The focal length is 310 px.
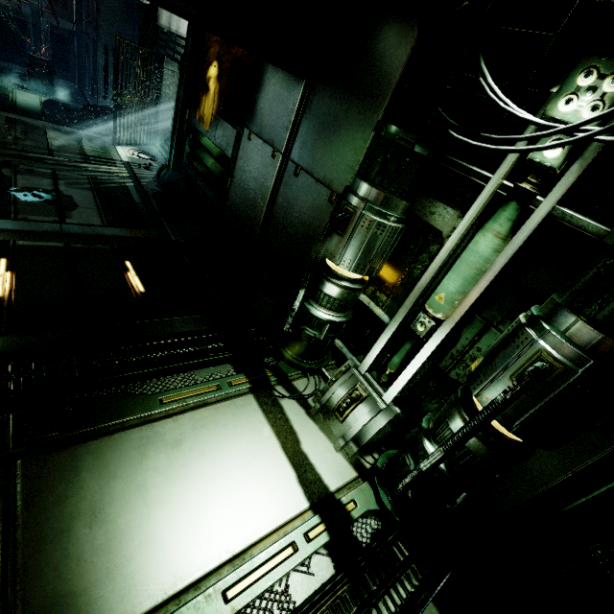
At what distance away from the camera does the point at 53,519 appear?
7.18 ft

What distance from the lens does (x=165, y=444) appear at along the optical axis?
2863 millimetres

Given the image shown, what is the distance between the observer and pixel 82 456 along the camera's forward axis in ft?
8.38

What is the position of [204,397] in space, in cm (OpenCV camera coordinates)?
(-111, 99, 335)

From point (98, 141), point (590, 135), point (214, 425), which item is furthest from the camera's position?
point (98, 141)

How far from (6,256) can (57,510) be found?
13.5 ft

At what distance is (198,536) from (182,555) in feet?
0.50

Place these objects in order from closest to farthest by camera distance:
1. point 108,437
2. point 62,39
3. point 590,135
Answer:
point 590,135
point 108,437
point 62,39

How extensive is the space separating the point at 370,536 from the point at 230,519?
138 cm

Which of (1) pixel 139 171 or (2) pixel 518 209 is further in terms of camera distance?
(1) pixel 139 171

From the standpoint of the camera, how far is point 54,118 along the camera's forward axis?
10.2 meters

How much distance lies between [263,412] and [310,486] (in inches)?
36.4

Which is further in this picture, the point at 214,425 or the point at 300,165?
the point at 300,165

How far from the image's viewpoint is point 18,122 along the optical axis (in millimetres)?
8922

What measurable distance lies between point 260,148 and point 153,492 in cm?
562

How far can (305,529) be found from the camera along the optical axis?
2.70m

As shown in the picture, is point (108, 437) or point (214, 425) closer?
point (108, 437)

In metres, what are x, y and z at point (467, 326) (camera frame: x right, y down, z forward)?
(1.67, 0.20, 3.20)

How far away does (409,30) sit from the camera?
3.40 meters

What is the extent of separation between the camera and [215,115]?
7.14 meters

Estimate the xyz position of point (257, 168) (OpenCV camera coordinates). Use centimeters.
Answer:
(-96, -269, 595)

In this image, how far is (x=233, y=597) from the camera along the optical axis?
219 centimetres

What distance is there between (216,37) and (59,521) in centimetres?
854
